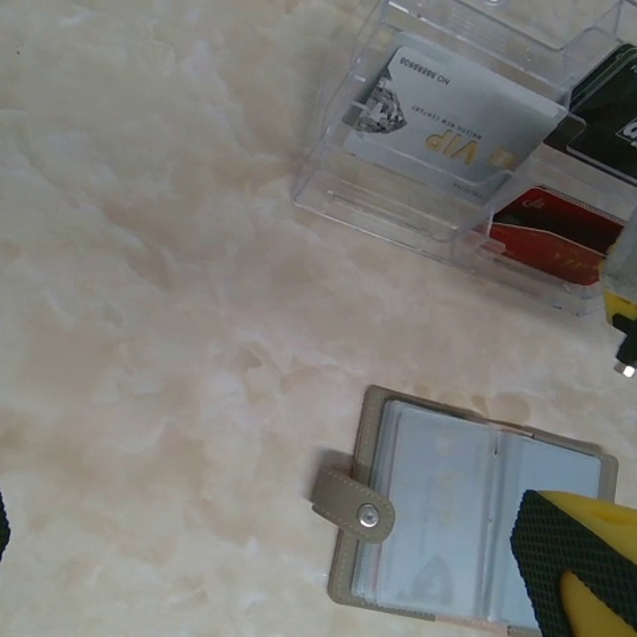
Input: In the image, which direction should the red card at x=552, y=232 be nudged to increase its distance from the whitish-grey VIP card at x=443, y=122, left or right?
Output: Right.
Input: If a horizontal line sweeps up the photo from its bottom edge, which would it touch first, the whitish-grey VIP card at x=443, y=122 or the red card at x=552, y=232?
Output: The red card.
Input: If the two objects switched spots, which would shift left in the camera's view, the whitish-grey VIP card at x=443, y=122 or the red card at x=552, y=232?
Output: The red card.
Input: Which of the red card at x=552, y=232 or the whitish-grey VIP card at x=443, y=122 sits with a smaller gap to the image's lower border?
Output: The red card.
